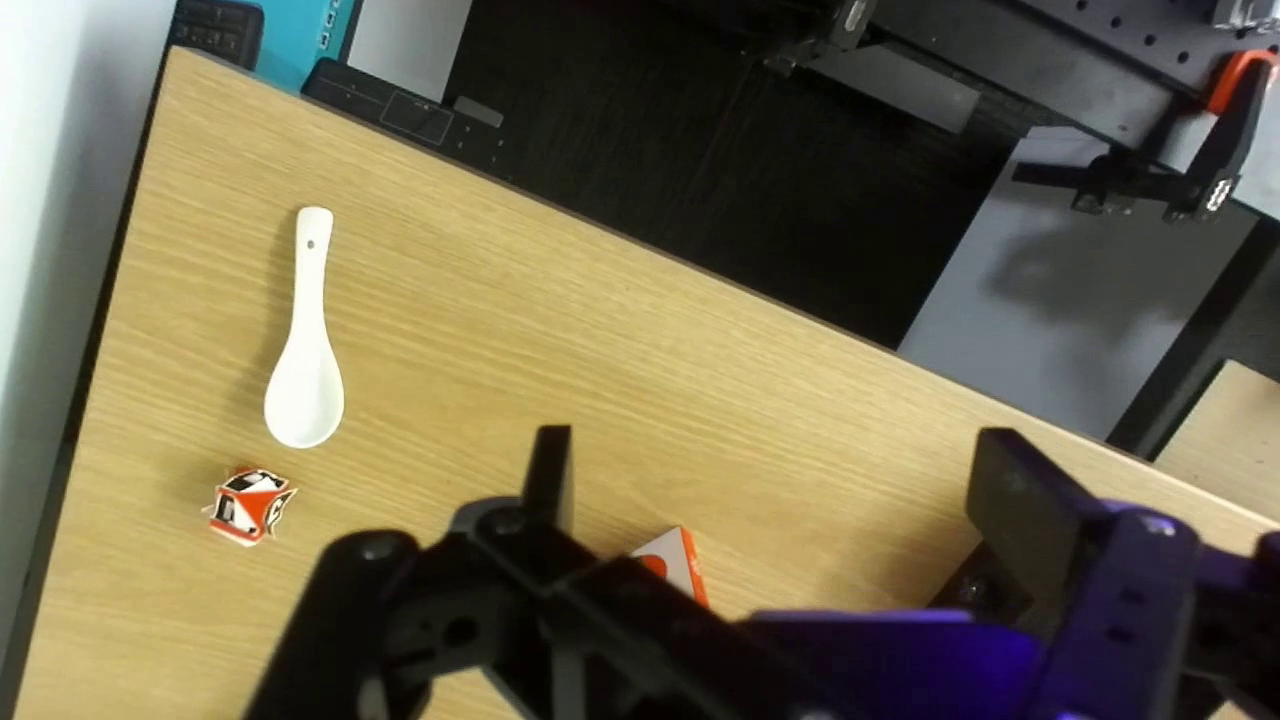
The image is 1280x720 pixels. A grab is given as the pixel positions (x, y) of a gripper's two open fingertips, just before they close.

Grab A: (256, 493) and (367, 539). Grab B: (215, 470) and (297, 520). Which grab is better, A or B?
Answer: B

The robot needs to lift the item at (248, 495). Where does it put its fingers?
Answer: [[214, 466], [298, 523]]

